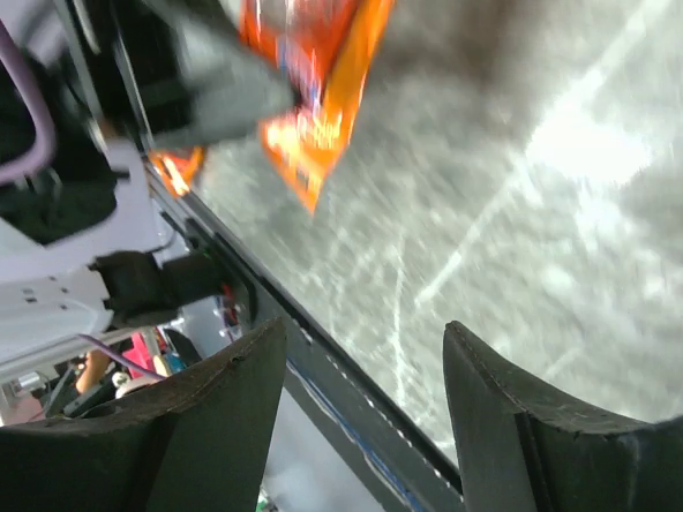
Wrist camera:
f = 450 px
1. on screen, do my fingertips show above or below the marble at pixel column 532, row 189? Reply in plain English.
In the image, the fingertips are below the marble at pixel column 532, row 189.
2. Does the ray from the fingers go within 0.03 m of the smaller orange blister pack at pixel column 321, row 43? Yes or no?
no
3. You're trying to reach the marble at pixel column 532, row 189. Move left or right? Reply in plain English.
Compared with the jaws, the marble at pixel column 532, row 189 is off to the right.
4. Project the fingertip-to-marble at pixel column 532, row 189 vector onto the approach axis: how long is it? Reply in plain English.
The fingertips would draw even with the marble at pixel column 532, row 189 after a forward move of 0.075 m.
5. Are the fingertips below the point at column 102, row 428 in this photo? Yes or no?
No.
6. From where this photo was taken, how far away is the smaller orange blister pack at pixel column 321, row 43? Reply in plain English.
The range from the camera to the smaller orange blister pack at pixel column 321, row 43 is 0.165 m.
